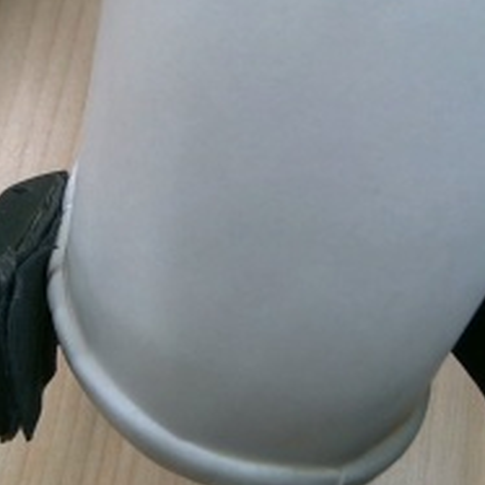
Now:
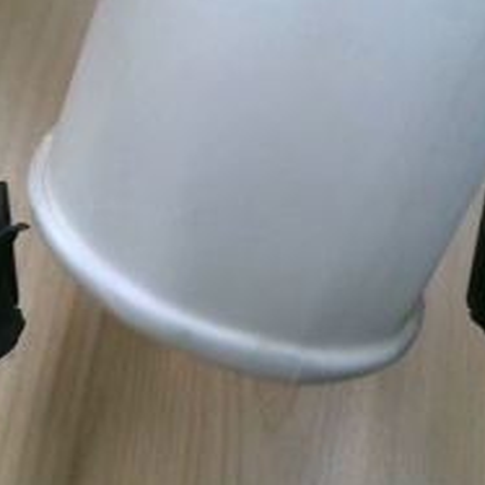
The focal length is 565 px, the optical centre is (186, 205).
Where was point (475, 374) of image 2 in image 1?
out of view
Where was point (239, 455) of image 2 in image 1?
hidden
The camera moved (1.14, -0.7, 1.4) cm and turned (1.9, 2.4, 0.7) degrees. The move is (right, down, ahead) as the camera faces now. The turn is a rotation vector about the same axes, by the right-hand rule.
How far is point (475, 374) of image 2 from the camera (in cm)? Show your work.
Match in image 1: out of view, so can't triangulate
Estimated depth ≈ 16.6 cm
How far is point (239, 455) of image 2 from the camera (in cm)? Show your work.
Match in image 1: hidden, so can't triangulate
Estimated depth ≈ 14.9 cm
